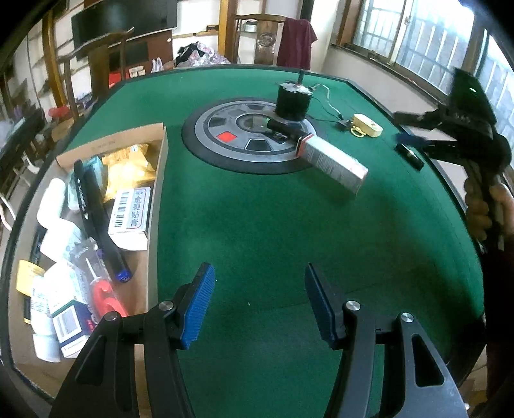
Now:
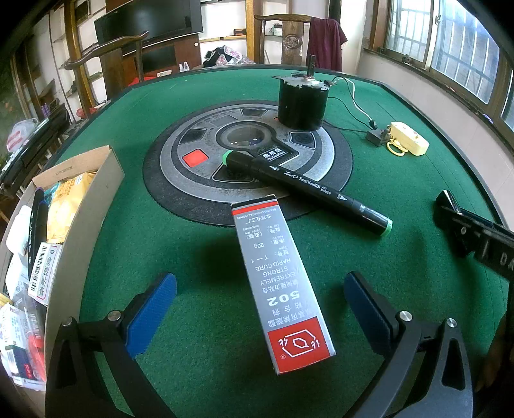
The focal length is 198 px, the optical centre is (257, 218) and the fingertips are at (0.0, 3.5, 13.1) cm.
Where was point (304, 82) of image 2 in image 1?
[296, 89]
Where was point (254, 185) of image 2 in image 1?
[274, 153]
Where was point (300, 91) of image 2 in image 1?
[295, 95]
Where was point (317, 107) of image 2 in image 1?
[305, 106]
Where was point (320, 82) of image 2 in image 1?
[306, 88]
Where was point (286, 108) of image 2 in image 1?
[283, 106]
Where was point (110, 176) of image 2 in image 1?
[166, 145]
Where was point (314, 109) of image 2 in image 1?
[302, 107]
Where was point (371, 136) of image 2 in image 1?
[339, 124]
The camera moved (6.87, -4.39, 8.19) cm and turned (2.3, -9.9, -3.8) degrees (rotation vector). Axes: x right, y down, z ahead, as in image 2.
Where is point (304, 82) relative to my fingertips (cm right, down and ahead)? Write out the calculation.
In image 1: (296, 89)
Lens distortion: too large to triangulate
Estimated depth ≈ 17.1 cm
Right of the camera ≈ 5.0 cm
Down from the camera ≈ -14.5 cm
From the fingertips = (right, down, depth) − fingertips = (5.0, -14.5, 17.1) − (0.0, 3.5, 13.1) = (5.0, -18.0, 4.0) cm
If I closed now, would that point be between the fingertips? no
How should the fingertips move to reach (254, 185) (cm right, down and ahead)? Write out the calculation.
In image 1: (274, 153)
Lens distortion: small
With the camera's turn undone = (274, 153) rotated by (-2.3, 9.9, 3.8) degrees = (313, 162)
Shift in x = 313 − 254 = 59 px
Pixels from centre = 313 − 257 = 56 px
Depth = (focal length × move right − pixels from centre × move ahead) / shift = (198 × 6.87 − 56 × 8.19) / 59 = (1360.26 − 458.64) / 59 = 901.62 / 59 = 15.3 cm
Right of the camera = (x − centre x) × depth / focal length = (254 − 257) × 15.3 / 198 = -0.2 cm
Down from the camera = (y − centre y) × depth / focal length = (185 − 218) × 15.3 / 198 = -2.6 cm
From the fingertips = (right, down, depth) − fingertips = (-0.2, -2.6, 15.3) − (0.0, 3.5, 13.1) = (-0.2, -6.1, 2.2) cm
If I closed now, would that point be between the fingertips? no
